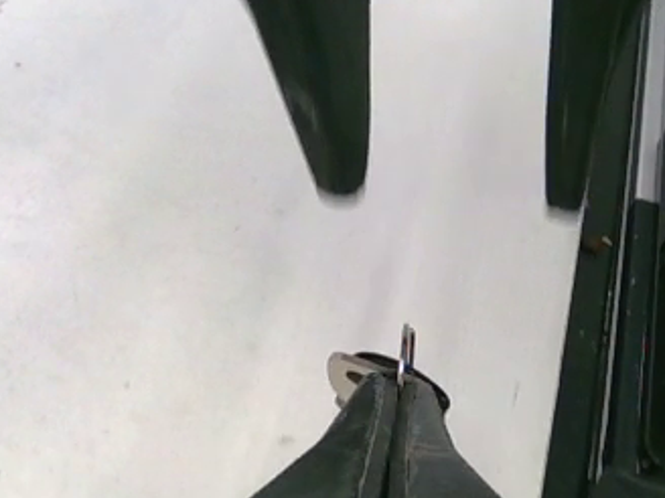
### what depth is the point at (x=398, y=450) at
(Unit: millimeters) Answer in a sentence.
The point at (x=398, y=450) sits 105 mm from the camera.

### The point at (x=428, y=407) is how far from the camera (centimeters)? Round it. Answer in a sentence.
The point at (x=428, y=407) lies at roughly 12 cm from the camera.

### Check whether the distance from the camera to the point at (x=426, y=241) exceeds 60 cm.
no

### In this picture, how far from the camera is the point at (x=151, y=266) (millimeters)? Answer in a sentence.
The point at (x=151, y=266) sits 333 mm from the camera.

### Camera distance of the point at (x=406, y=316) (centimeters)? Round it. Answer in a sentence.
The point at (x=406, y=316) lies at roughly 32 cm from the camera.

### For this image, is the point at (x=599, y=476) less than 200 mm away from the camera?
no

